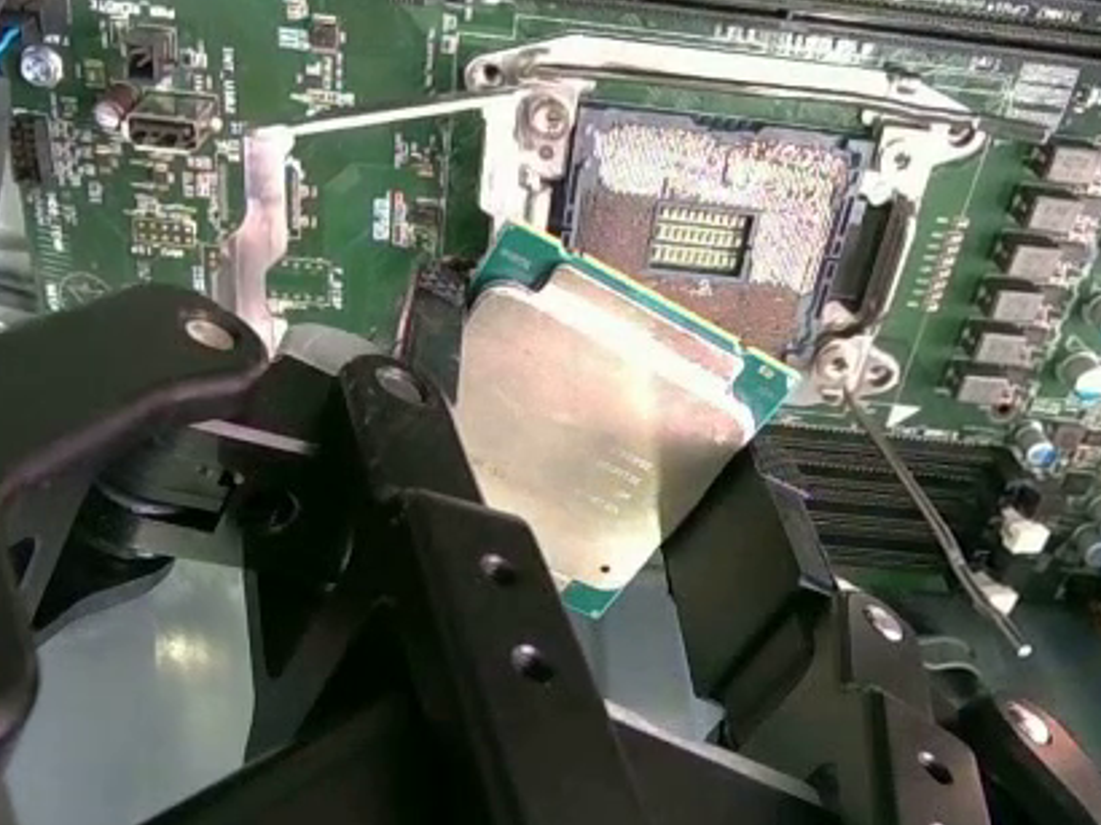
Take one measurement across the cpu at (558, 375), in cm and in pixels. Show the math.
Real span: about 4.3 cm
Opposite edges: (473, 299), (697, 499)
Span in pixels = sqrt((697 - 473)^2 + (499 - 299)^2) = 300 px
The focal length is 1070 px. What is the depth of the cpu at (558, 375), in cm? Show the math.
Distance from the camera = focal length * real span / span in pixels = 1070 * 4.3 / 300 = 15.3 cm
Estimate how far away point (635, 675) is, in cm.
24.7
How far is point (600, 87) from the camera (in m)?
0.204
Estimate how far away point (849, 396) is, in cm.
24.0
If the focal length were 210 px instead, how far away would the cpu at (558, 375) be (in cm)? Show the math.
Distance from the camera = focal length * real span / span in pixels = 210 * 4.3 / 300 = 3.0 cm
